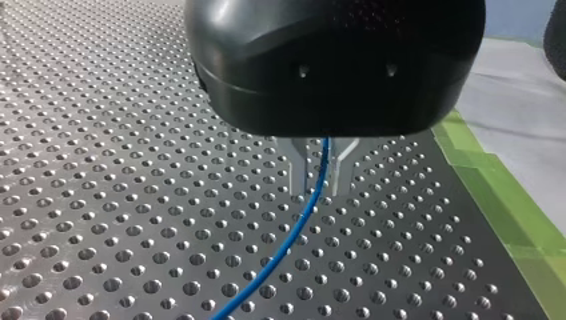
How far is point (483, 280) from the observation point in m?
0.240

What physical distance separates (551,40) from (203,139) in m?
0.625

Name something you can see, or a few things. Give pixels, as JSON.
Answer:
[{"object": "thin blue cable", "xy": [287, 246]}]

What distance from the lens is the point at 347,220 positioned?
0.270m

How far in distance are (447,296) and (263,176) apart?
146 millimetres

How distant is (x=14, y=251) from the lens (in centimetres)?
22.3

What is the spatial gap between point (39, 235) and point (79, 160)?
7.5cm

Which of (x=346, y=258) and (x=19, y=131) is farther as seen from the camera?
(x=19, y=131)

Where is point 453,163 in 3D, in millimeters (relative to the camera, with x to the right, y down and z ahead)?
(141, -8, 347)

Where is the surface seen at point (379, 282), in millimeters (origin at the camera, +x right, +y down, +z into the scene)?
(52, 62, 230)

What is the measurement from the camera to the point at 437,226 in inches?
10.85

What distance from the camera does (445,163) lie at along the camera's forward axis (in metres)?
0.345

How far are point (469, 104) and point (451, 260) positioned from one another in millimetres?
274

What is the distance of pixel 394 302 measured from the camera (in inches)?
8.66

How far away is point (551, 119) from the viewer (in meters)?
0.481

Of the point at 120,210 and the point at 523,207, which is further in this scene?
the point at 523,207

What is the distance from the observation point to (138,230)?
24.6cm

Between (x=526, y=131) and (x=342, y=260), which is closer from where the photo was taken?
(x=342, y=260)
